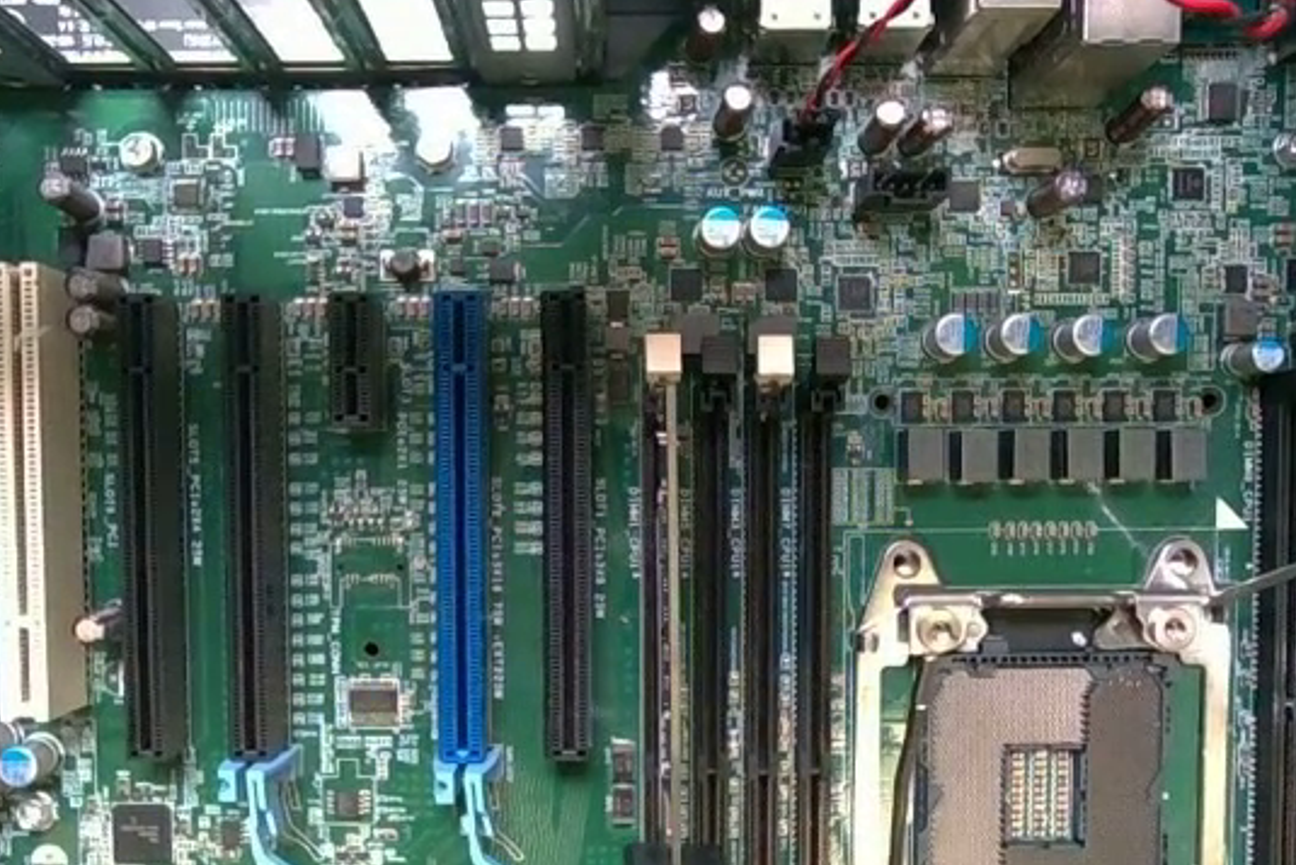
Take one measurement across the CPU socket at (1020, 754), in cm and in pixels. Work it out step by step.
True size ≈ 7.8 cm
Edge pixels: (851, 754), (1229, 754)
Size in pixels = 1229 − 851 = 378 px
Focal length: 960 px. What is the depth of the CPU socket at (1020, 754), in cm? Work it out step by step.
Depth = focal length × true size / size in pixels = 960 × 7.8 / 378 = 19.8 cm
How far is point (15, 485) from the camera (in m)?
0.176
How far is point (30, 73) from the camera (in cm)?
18.2
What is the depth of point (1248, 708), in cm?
19.3
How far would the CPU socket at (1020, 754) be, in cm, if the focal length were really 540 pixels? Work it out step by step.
Depth = focal length × true size / size in pixels = 540 × 7.8 / 378 = 11.1 cm
